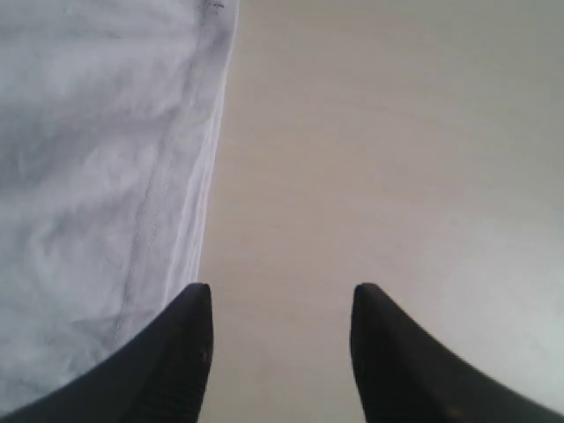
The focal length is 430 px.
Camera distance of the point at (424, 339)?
The point at (424, 339) sits about 0.087 metres away.
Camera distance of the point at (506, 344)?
The point at (506, 344) sits about 0.305 metres away.
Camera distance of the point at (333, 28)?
The point at (333, 28) sits about 0.293 metres away.
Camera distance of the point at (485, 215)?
The point at (485, 215) sits about 0.312 metres away.
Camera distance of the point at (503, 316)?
The point at (503, 316) sits about 0.307 metres away.
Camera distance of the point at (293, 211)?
The point at (293, 211) sits about 0.270 metres away.
